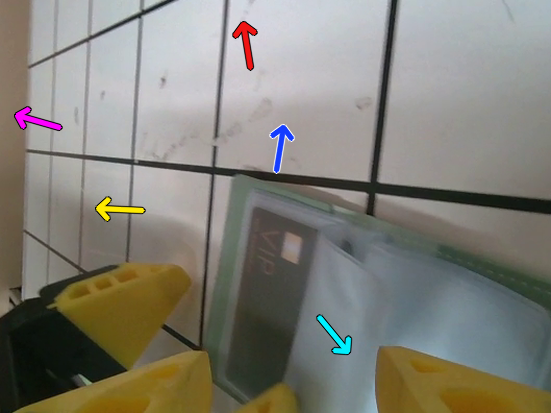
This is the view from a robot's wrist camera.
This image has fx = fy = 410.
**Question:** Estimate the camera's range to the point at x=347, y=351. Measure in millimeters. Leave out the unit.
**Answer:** 139

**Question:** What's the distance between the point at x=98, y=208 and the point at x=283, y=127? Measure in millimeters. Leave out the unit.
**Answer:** 221

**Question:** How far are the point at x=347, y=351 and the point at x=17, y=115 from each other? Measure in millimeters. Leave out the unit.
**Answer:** 571

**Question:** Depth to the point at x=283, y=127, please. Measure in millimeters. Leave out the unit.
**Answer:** 181

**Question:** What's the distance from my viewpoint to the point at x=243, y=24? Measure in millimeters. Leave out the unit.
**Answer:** 202

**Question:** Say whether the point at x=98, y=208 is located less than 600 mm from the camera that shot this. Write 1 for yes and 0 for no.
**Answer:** 1

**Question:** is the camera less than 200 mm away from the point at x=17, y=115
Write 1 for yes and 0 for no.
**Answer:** 0

